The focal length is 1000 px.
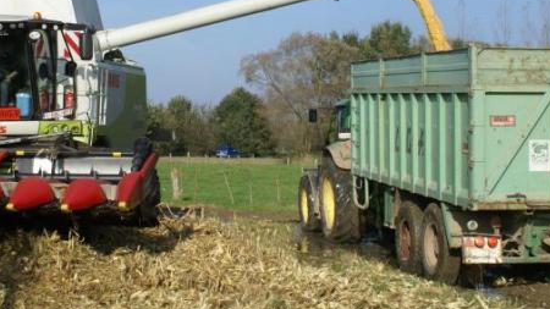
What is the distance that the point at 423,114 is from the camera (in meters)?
12.1

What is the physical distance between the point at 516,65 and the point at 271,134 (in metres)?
52.6

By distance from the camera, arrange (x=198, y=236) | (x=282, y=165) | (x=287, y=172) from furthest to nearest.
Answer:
(x=282, y=165) > (x=287, y=172) > (x=198, y=236)

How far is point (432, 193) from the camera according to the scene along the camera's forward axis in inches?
457

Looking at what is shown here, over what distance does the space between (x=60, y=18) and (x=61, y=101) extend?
225cm

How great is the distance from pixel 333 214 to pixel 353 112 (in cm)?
179

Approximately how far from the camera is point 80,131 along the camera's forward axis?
1127cm

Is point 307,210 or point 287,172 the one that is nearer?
point 307,210

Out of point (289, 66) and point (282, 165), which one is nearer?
point (282, 165)

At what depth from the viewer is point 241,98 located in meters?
67.0

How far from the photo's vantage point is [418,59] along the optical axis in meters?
12.4

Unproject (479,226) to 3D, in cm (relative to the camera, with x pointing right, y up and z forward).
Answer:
(220, -77, 1107)

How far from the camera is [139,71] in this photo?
15149mm

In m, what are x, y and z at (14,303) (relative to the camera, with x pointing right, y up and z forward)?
(-2.12, -1.22, 8.09)

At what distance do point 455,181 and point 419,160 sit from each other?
126 cm

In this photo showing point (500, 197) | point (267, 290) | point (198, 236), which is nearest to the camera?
point (267, 290)

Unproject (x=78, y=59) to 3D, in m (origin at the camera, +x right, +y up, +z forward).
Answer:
(-2.36, 1.15, 11.94)

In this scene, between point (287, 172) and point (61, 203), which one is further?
point (287, 172)

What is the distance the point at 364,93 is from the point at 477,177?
4516mm

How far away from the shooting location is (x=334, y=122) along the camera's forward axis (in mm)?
17521

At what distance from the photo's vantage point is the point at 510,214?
11048 mm

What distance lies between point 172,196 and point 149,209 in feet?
51.4

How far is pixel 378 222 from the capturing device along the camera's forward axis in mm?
14872
